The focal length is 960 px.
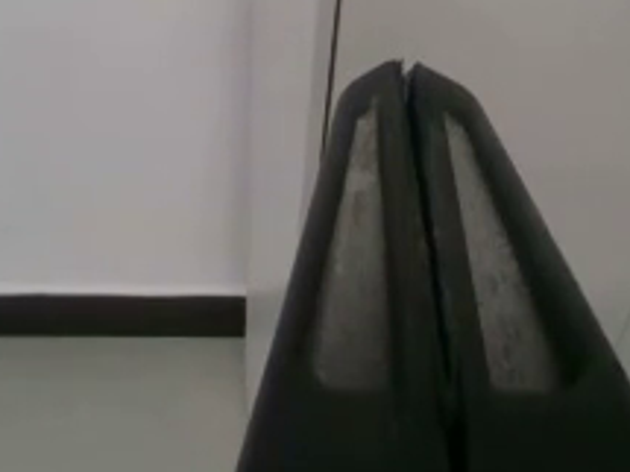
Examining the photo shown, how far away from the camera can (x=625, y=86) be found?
0.440m

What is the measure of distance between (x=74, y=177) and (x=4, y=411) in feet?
0.764

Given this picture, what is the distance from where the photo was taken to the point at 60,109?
735mm

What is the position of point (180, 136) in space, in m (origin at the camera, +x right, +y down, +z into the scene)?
(-0.108, -0.081, 0.763)

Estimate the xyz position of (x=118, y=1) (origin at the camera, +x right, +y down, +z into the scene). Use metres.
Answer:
(-0.139, -0.167, 0.667)

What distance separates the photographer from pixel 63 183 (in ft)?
2.602

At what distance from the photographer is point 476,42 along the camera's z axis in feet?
1.311

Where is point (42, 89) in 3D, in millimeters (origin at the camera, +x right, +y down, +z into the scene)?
(-207, -112, 720)

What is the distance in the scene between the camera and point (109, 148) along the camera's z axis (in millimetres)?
766

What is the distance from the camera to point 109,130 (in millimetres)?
753

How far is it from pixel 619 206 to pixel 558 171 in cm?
5.5

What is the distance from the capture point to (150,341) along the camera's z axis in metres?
0.919

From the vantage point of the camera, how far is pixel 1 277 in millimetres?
872

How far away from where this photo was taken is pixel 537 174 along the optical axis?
47.2 centimetres
